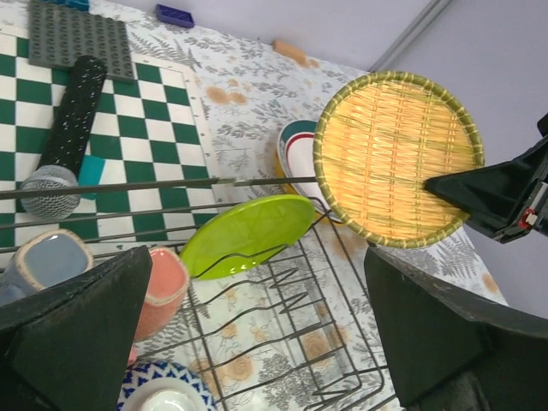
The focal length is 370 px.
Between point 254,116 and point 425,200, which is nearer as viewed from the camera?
point 425,200

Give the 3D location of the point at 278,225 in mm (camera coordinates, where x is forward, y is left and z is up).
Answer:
(375, -4, -20)

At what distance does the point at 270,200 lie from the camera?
0.33m

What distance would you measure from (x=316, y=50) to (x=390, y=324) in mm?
831

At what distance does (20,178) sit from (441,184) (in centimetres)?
42.4

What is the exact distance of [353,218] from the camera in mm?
351

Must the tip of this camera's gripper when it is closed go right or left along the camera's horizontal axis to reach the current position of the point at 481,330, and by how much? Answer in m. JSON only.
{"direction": "right", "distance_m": 0.048}

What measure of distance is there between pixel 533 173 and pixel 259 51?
0.56m

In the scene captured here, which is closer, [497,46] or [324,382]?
[324,382]

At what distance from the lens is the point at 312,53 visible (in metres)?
0.85

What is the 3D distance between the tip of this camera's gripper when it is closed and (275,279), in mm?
325

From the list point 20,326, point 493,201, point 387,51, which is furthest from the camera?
point 387,51

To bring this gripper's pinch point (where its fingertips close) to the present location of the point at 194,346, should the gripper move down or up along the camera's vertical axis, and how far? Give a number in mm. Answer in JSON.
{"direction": "down", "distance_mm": 124}

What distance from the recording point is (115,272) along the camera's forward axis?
0.11 meters

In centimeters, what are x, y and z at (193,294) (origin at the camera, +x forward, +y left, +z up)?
(39.9, 8.8, -9.8)

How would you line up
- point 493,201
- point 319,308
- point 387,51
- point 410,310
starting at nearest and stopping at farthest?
1. point 410,310
2. point 493,201
3. point 319,308
4. point 387,51

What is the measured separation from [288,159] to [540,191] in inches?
12.85

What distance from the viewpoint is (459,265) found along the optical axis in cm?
70.2

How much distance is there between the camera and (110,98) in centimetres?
48.1

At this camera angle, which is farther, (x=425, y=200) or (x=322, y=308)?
(x=322, y=308)

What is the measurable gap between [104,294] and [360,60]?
3.129 feet

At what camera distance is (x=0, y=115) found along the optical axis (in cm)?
38.9

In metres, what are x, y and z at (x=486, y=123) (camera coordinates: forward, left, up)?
(0.778, -0.442, 0.170)

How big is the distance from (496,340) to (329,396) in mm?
405

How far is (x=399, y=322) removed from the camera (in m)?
0.11

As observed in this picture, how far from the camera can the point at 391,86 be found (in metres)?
0.38

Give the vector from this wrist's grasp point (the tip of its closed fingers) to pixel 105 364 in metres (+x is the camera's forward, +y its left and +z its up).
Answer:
(-0.045, 0.041, -0.026)
